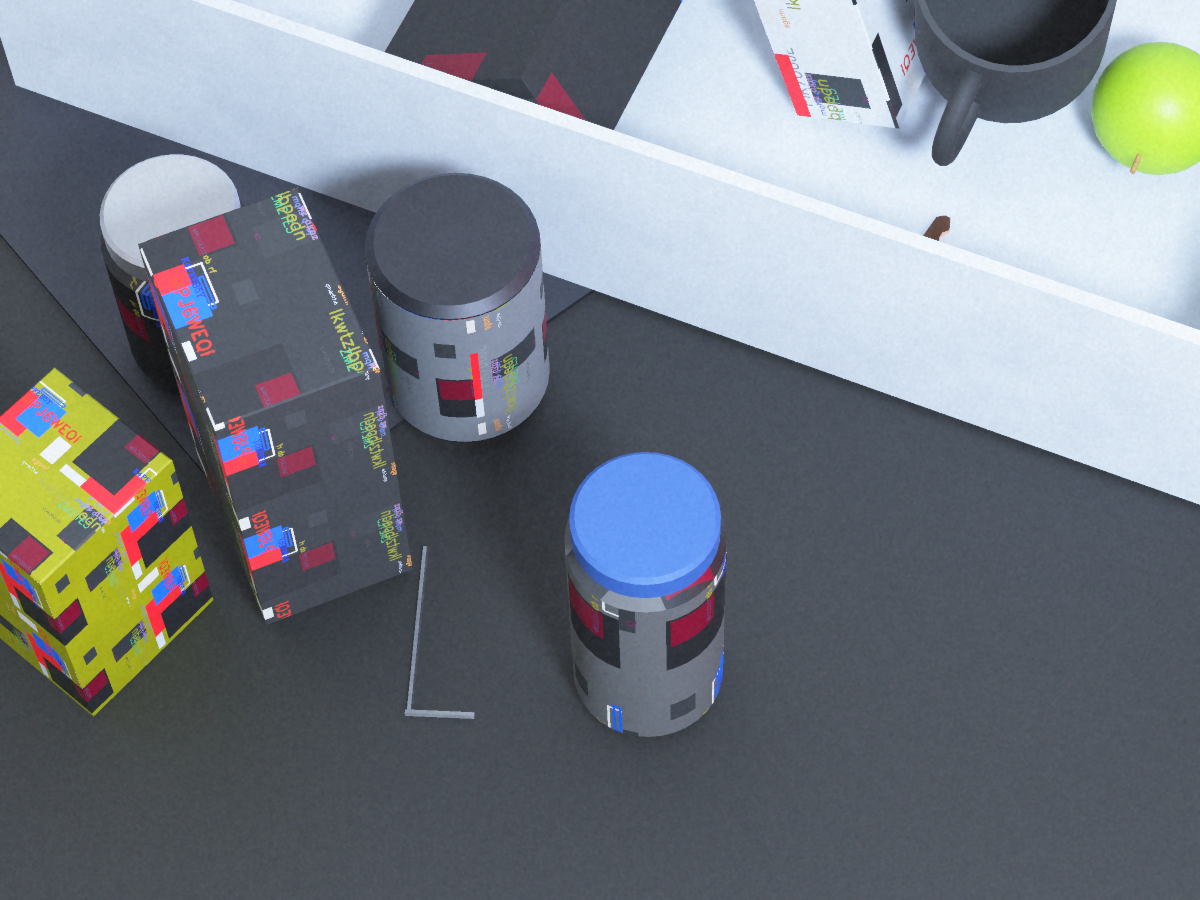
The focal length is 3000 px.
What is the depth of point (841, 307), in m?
1.298
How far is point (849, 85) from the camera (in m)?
1.378
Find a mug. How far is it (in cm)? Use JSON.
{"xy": [1007, 44], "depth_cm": 137.5}
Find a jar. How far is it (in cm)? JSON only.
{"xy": [646, 593], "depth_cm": 114.8}
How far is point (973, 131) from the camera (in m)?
1.409
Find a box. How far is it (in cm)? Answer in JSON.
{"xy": [90, 543], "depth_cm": 118.0}
